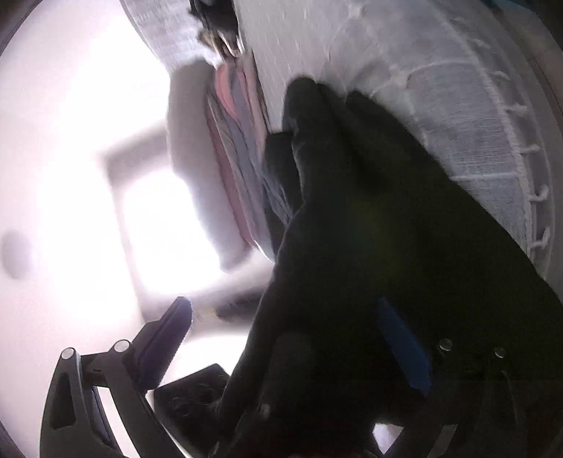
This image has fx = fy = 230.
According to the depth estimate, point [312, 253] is 12.8 centimeters from the camera.
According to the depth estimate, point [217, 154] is 81.7 centimeters from the camera.
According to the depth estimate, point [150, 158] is 194.8 centimeters from the camera.
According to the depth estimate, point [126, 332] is 175.1 centimeters from the camera.
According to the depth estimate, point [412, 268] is 11.4 centimeters from the camera.
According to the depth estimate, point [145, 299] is 211.9 centimeters from the camera.
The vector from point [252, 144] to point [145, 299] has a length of 223.9 centimeters.
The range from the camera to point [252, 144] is 79.2 centimeters.
